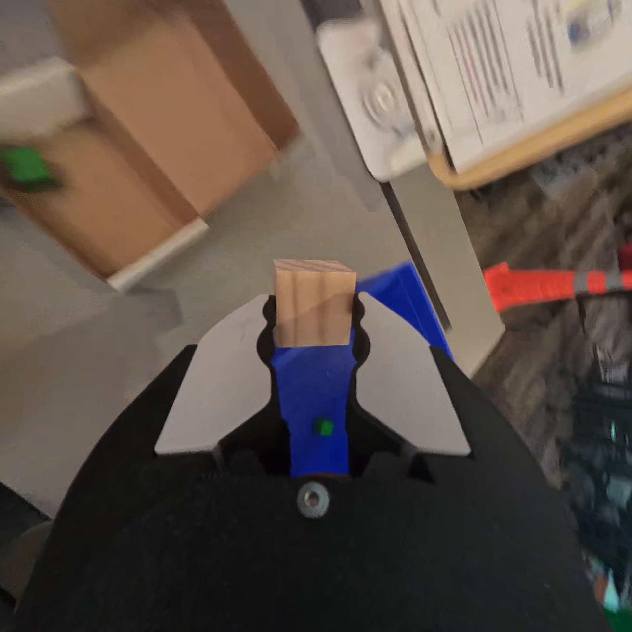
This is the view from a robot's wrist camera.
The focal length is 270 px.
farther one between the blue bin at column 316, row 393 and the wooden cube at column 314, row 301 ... the blue bin
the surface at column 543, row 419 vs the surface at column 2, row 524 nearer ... the surface at column 2, row 524
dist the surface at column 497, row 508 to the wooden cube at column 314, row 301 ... 95 mm
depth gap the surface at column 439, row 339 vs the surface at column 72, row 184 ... 123 mm
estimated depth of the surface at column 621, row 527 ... 2134 mm
